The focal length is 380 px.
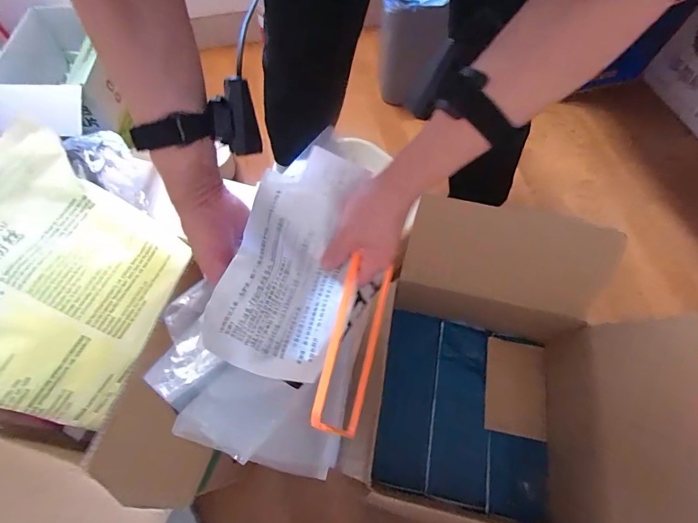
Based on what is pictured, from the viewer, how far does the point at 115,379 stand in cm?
43.4

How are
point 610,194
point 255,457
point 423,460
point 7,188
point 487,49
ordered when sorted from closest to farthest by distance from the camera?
1. point 487,49
2. point 255,457
3. point 7,188
4. point 423,460
5. point 610,194

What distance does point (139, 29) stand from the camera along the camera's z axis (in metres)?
0.28

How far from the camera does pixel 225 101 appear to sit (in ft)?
1.10

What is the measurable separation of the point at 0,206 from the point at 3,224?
0.02 m

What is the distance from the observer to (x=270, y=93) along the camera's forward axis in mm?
543

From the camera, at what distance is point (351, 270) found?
1.171ft

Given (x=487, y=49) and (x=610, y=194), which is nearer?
(x=487, y=49)

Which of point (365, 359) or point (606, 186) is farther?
point (606, 186)

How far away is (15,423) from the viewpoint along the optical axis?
46.8 centimetres

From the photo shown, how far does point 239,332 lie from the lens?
331 millimetres

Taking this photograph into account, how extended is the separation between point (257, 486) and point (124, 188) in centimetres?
55.7

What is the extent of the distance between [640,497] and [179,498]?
0.51 metres

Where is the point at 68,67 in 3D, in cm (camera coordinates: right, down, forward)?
(-76.2, -52.6, 97.6)

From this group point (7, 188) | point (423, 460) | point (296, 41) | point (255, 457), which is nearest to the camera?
point (255, 457)

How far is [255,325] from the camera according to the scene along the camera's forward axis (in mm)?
336

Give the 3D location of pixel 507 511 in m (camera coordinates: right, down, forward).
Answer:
(0.222, 0.353, 0.561)

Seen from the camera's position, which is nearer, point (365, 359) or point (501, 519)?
point (365, 359)

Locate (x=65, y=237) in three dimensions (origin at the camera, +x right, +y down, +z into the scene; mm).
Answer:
(-320, -27, 413)

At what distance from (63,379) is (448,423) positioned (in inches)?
20.60

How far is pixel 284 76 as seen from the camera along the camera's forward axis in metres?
0.54

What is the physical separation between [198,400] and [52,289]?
22.3 cm

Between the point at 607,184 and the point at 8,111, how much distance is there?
1483 millimetres
